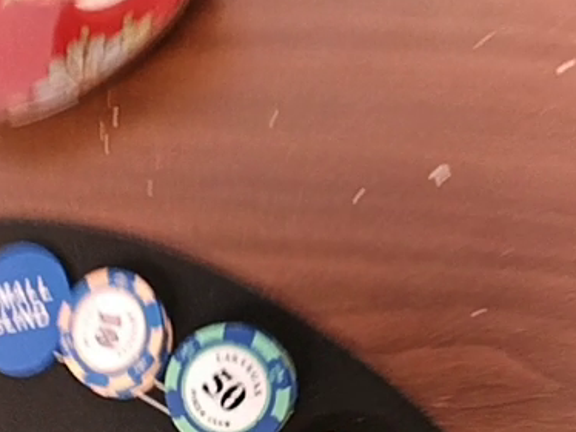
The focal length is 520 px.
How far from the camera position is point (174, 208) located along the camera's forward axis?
0.647 ft

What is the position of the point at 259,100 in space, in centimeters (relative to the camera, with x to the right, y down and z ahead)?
(-1.2, -4.7, 21.2)

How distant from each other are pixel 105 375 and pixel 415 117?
15.0 centimetres

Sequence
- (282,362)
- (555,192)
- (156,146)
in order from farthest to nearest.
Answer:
(156,146) > (555,192) > (282,362)

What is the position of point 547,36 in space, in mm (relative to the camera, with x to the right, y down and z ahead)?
(118, -88, 214)

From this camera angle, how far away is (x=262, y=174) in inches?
7.82

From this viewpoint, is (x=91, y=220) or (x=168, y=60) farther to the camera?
(x=168, y=60)

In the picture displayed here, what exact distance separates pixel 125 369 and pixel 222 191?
0.075m

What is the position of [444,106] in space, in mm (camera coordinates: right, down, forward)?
(62, -45, 203)

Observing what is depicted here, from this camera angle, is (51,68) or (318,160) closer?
(318,160)

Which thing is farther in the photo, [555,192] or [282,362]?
[555,192]

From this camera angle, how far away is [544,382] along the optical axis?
0.158 meters

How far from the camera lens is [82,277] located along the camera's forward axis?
0.186 m

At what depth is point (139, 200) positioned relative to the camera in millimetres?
200

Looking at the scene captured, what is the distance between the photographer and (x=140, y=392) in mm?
166

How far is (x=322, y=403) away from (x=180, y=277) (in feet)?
0.217

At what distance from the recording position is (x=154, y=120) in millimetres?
214

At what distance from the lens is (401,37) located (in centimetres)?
21.9

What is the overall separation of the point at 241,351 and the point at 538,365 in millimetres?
101

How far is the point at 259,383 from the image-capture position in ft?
0.504

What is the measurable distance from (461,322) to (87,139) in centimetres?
16.8

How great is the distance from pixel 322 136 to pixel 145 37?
8.8 centimetres

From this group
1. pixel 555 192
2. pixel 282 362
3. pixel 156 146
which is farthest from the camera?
pixel 156 146
